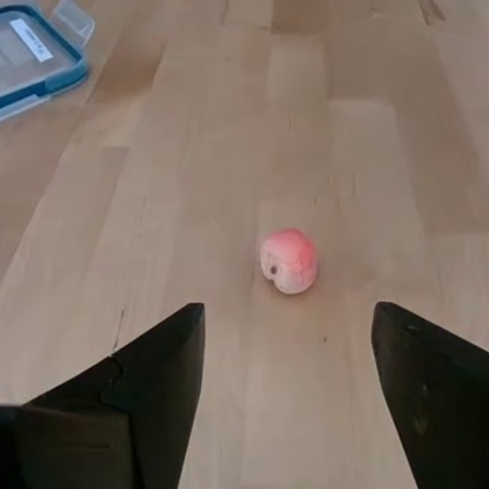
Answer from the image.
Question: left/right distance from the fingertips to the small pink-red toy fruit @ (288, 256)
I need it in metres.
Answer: 0.012 metres to the right

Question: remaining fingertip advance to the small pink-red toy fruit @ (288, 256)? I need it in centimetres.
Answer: 10.5 centimetres

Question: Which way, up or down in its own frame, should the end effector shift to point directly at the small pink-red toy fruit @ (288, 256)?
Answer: down

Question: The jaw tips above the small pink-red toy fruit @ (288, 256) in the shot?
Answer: no

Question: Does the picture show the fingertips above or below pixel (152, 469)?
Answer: above

